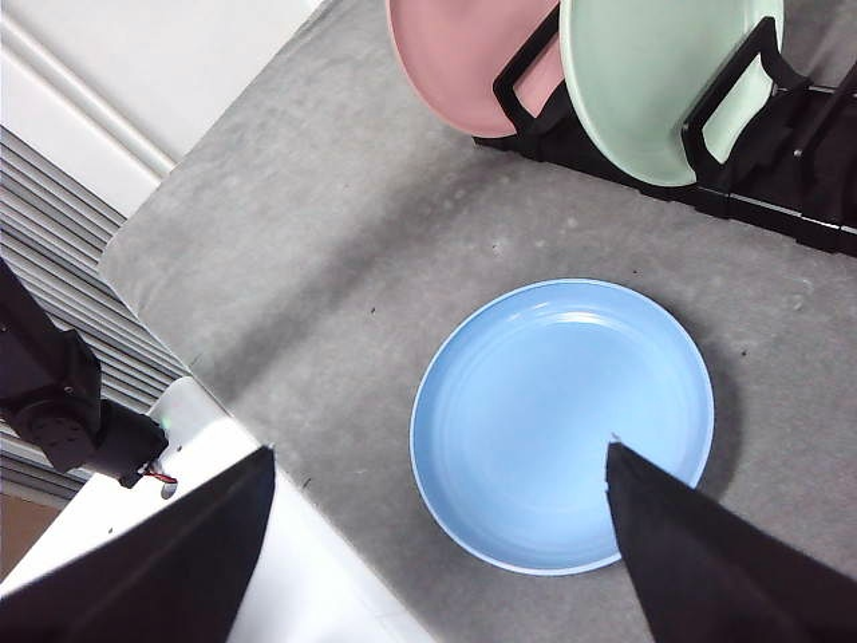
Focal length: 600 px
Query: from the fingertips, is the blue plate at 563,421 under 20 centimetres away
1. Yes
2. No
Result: 2
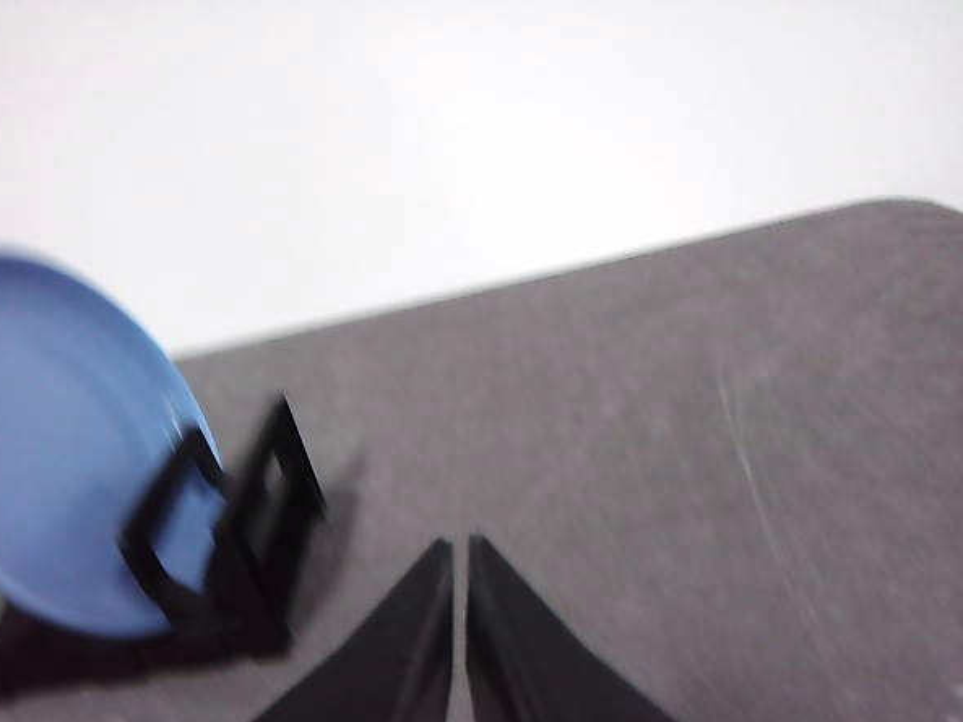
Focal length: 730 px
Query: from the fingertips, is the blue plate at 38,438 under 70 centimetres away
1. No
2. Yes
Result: 2
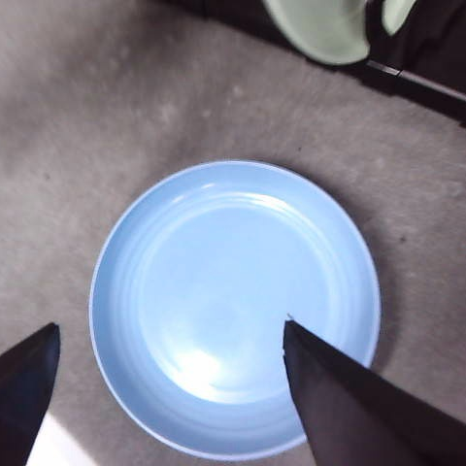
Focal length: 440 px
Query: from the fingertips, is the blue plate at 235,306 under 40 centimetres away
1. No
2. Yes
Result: 2
